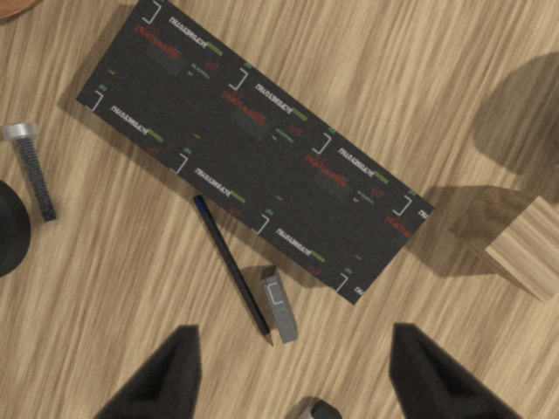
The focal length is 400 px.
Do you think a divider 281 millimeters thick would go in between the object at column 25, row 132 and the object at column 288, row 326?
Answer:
No
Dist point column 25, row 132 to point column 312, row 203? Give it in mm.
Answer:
211
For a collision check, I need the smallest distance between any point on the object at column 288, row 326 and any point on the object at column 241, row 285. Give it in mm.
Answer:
10
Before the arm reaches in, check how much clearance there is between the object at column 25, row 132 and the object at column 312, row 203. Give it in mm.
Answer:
50
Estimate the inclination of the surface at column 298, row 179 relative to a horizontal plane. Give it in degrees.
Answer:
0
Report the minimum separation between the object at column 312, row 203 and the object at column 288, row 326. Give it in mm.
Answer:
20
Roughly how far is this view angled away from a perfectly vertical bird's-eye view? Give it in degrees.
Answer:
9
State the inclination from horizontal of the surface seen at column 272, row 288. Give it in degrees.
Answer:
0
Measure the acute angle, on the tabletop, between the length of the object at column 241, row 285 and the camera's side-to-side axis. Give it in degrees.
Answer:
64
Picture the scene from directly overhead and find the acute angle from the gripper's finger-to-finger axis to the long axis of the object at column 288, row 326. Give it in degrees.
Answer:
71
